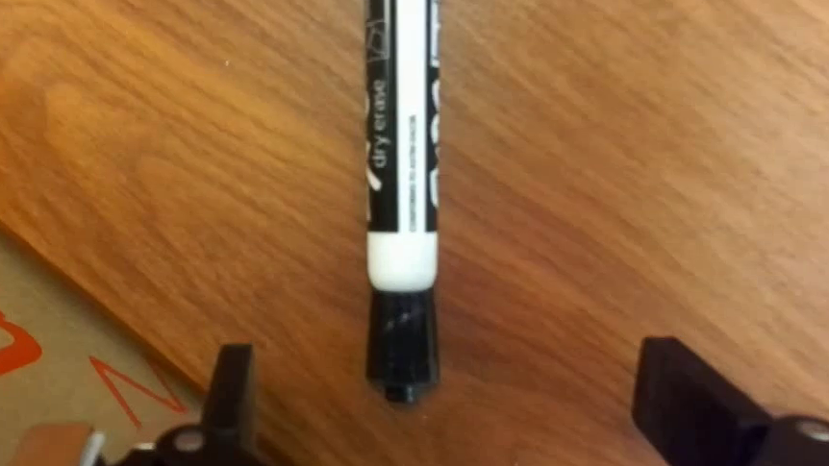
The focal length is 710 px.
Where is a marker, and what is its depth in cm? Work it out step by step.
Pixel: (402, 131)
Edge pixels: (366, 171), (438, 171)
Apparent span = 438 - 366 = 72 px
Actual span ≈ 1.7 cm
Distance from the camera = focal length * actual span / apparent span = 710 * 1.7 / 72 = 16.8 cm
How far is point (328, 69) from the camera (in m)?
0.192
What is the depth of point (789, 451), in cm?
11.0
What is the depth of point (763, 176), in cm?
17.6
